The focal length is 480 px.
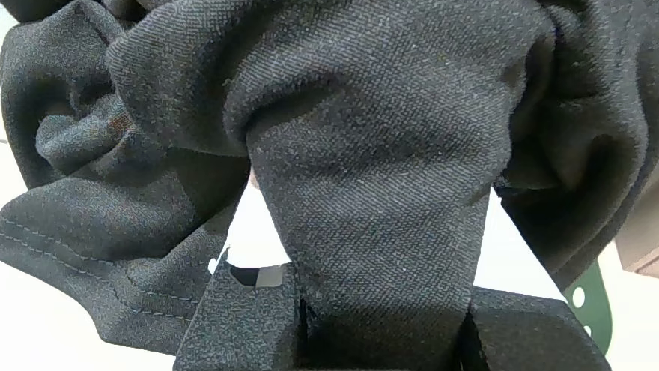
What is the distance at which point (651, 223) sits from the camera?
757mm

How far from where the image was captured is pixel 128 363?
65.6 cm

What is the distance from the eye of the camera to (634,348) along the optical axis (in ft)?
2.474

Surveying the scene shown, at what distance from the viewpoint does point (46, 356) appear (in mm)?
649

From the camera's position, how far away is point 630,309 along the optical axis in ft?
2.597
